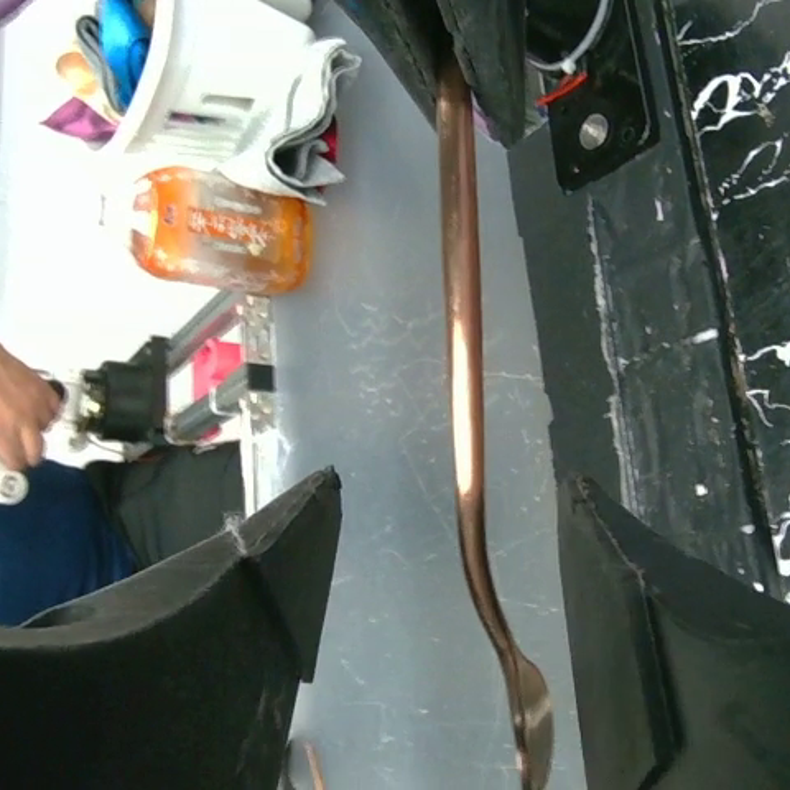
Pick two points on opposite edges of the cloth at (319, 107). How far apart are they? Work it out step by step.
Actual span ≈ 15.3 cm
Edges: (268, 194), (352, 52)
Span in the image = √((352 - 268)² + (194 - 52)²) = 165 px
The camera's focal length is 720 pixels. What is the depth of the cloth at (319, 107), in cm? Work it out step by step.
Distance = focal length × actual span / span in the image = 720 × 15.3 / 165 = 66.8 cm
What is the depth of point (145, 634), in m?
0.065
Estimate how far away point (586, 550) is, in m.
0.103
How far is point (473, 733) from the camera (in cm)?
46.8
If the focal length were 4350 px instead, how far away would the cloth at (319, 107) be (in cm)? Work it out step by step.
Distance = focal length × actual span / span in the image = 4350 × 15.3 / 165 = 403.4 cm
